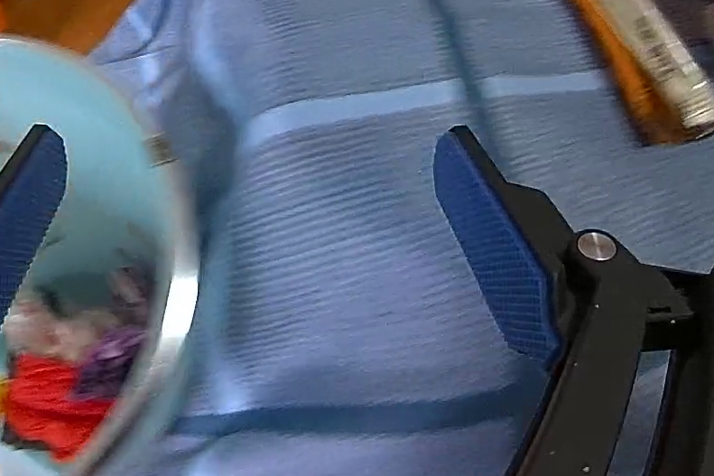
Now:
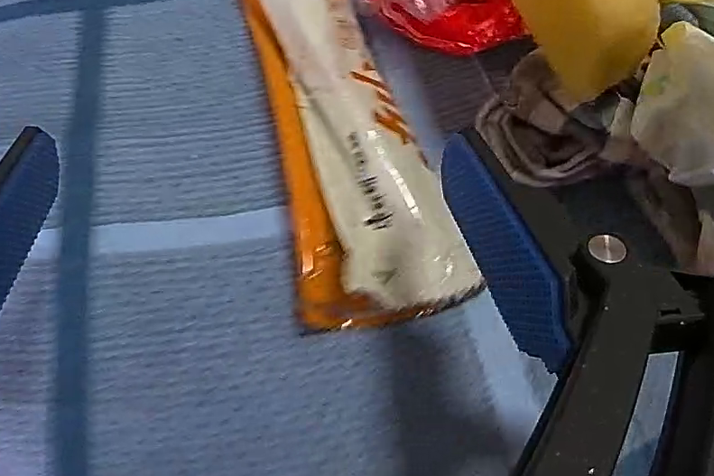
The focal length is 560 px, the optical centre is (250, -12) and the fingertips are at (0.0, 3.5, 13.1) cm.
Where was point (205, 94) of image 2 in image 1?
out of view
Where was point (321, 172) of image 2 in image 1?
[625, 44]
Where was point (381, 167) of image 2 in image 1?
[663, 39]
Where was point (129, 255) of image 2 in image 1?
[517, 96]
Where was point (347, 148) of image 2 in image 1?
[636, 28]
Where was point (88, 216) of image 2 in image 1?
[472, 72]
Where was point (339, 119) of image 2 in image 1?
[626, 11]
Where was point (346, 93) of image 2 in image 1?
out of view
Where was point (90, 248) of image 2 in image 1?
[485, 94]
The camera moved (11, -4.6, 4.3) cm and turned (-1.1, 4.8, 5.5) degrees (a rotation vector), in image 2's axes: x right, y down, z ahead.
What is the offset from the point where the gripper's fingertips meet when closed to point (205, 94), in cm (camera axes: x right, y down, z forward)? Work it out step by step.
In image 1: out of view, so can't triangulate
Depth ≈ 18.0 cm
Right of the camera = (x - centre x) × depth / focal length = (205 - 250) × 18.0 / 560 = -1.4 cm
Down from the camera = (y - centre y) × depth / focal length = (94 - (-12)) × 18.0 / 560 = 3.4 cm
Offset = (right, down, depth) - fingertips = (-1.4, 3.4, 18.0) - (0.0, 3.5, 13.1) = (-1.4, -0.1, 4.9) cm
Between the fingers? no
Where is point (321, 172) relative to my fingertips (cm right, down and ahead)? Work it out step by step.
In image 1: (625, 44)
Lens distortion: too large to triangulate
Depth ≈ 14.4 cm
Right of the camera ≈ 1.9 cm
Down from the camera ≈ 5.0 cm
Offset = (right, down, depth) - fingertips = (1.9, 5.0, 14.4) - (0.0, 3.5, 13.1) = (1.9, 1.5, 1.3) cm
Between the fingers? maybe
